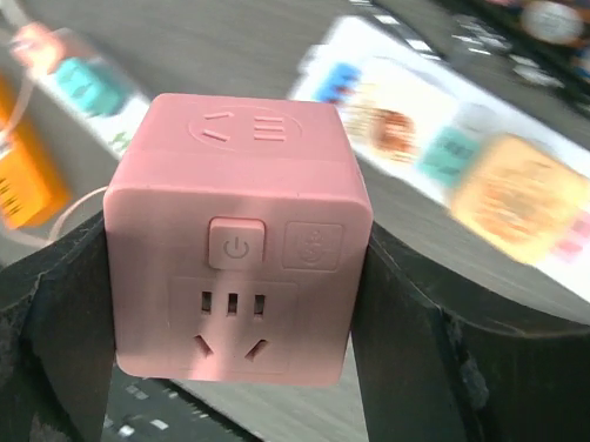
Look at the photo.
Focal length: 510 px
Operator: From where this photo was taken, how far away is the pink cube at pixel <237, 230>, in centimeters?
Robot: 11.0 centimeters
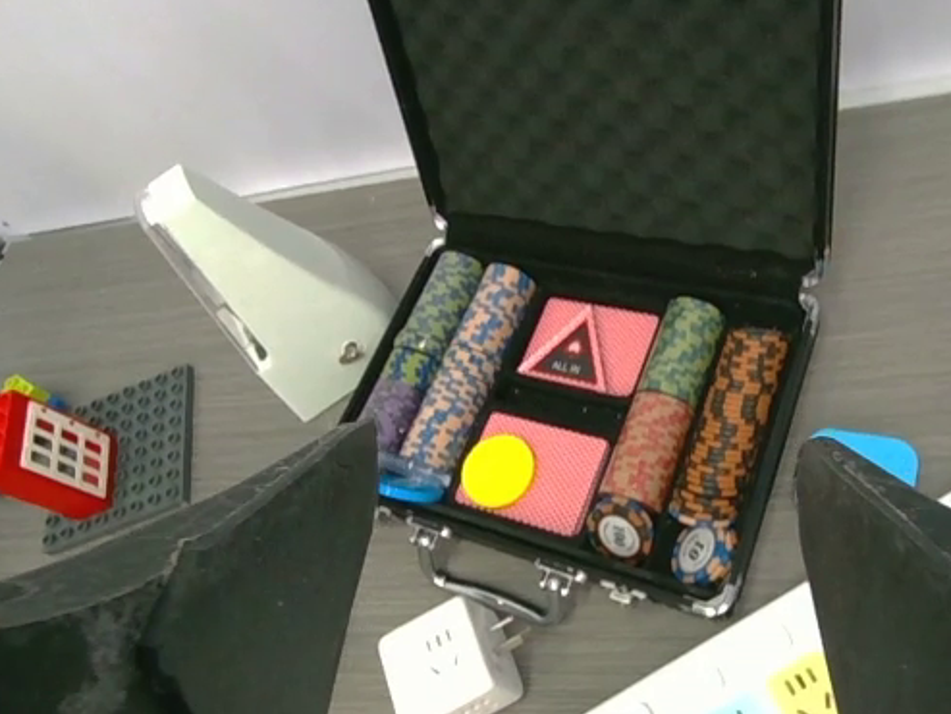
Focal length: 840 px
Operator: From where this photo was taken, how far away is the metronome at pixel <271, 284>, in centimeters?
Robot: 55.3 centimeters
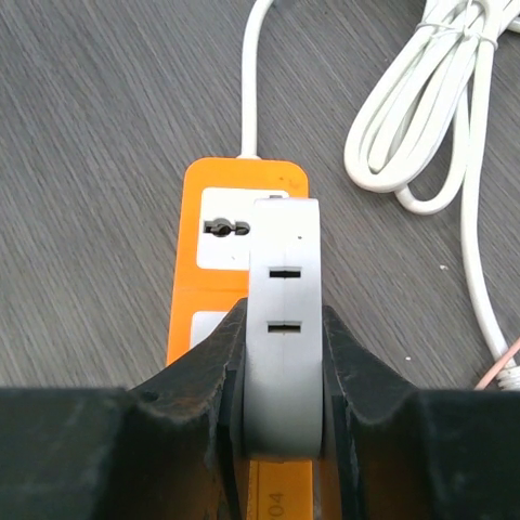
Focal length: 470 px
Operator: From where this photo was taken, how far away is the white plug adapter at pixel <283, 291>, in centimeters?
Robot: 10.6 centimeters
